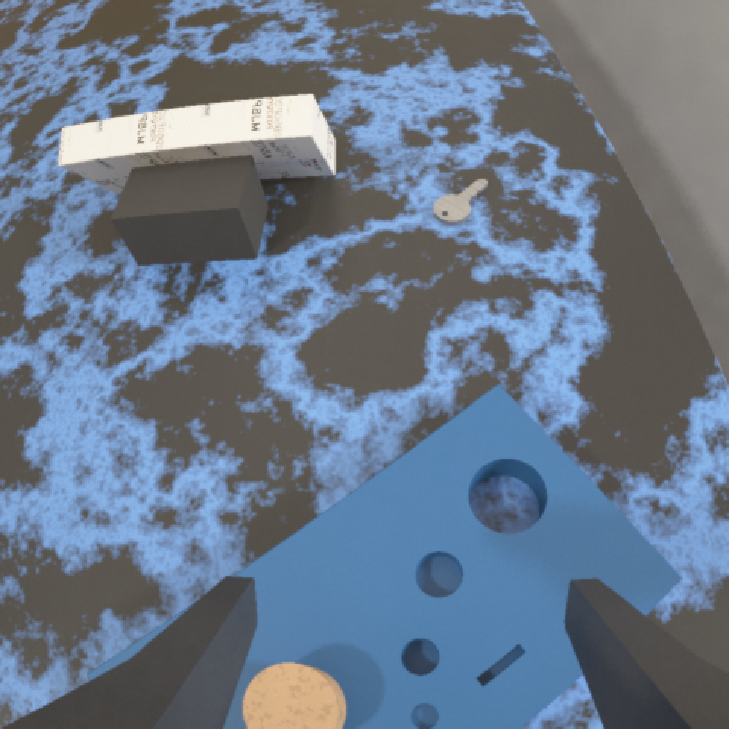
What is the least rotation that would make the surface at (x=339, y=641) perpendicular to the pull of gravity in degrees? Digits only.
0

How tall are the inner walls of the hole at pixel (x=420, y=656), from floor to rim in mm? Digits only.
11

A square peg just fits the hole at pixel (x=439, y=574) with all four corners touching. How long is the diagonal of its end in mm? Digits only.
19

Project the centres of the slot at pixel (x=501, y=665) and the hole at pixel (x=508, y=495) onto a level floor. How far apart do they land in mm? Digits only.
69

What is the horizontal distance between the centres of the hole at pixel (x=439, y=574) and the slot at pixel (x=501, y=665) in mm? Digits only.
43

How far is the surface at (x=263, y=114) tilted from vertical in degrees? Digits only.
60

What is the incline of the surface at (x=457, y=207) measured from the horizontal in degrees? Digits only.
0

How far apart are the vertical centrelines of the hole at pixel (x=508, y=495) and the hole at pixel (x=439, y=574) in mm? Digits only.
43

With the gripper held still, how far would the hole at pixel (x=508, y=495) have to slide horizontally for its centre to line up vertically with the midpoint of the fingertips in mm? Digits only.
67

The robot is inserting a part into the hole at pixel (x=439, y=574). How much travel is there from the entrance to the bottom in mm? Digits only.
9

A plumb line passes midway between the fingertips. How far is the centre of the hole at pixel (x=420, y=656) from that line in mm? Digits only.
7

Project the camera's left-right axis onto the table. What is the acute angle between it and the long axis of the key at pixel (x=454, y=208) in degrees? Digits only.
54

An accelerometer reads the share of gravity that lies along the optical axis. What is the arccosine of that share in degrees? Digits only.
31

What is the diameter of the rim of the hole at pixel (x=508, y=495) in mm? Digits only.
32

